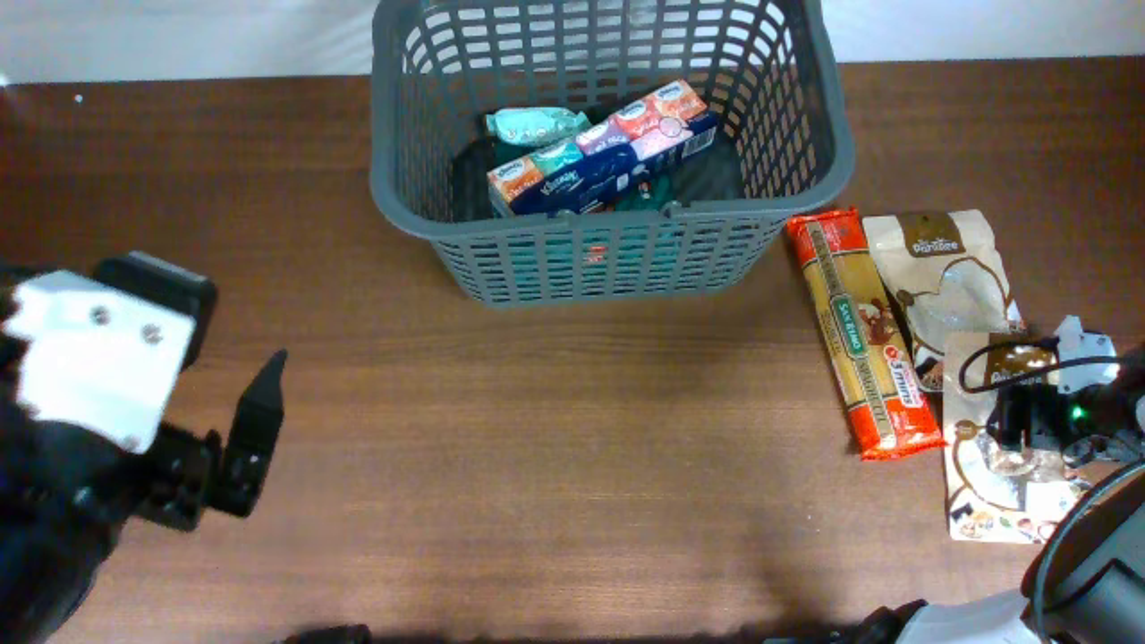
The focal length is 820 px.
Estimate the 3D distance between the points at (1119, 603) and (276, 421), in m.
0.461
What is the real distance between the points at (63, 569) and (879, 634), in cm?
63.2
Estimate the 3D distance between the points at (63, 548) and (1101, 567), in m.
0.513
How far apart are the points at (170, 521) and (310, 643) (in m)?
0.353
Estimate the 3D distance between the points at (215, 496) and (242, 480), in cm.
2.2
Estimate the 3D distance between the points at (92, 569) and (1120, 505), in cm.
53.0
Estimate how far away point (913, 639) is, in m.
0.658
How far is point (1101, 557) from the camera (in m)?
0.457
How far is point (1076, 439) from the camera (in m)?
0.763
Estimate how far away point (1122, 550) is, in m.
0.454
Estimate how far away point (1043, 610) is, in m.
0.480
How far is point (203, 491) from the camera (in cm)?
36.6
